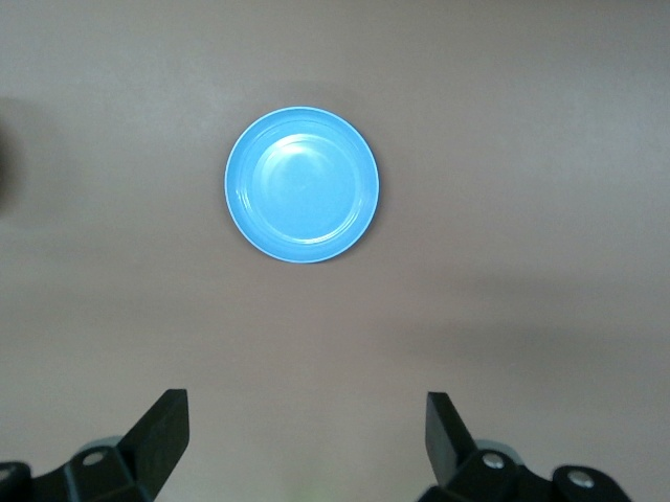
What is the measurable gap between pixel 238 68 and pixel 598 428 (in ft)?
2.326

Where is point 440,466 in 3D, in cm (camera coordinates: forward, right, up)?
(12.8, 3.3, -6.8)

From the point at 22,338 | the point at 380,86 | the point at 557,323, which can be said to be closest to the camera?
the point at 380,86

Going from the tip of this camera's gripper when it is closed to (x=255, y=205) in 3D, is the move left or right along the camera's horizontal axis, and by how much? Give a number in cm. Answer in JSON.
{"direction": "left", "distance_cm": 9.8}

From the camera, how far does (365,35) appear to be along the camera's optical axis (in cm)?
50.1

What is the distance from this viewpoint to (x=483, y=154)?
522 mm

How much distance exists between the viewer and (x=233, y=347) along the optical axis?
1.927 ft

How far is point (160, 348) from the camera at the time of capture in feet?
1.946

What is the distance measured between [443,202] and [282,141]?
22.6 centimetres

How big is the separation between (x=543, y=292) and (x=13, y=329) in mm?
769

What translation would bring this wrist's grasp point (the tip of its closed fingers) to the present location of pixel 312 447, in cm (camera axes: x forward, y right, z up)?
(44.8, -2.7, -23.6)

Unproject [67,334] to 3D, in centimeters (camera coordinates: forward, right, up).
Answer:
(59.6, -40.1, -12.1)

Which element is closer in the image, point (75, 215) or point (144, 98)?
point (144, 98)

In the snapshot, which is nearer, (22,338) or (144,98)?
(144,98)

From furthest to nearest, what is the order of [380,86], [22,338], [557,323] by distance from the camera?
[22,338] → [557,323] → [380,86]

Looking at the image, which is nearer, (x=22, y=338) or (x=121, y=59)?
(x=121, y=59)

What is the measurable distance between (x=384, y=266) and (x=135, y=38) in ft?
1.439

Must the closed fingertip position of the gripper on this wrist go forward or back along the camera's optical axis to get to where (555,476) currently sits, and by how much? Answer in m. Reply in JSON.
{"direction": "back", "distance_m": 0.065}

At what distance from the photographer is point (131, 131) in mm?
537

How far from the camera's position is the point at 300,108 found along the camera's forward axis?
1.646ft

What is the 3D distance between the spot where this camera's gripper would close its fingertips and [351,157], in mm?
404

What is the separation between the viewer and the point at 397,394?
0.589 m

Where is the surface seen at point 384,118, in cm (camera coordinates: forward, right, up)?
(51.9, 6.0, 17.2)

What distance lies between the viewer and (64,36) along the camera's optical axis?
0.518m

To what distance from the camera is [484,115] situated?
51.3cm

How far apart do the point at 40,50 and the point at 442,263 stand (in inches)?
23.53

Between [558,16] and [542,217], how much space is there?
0.245 metres
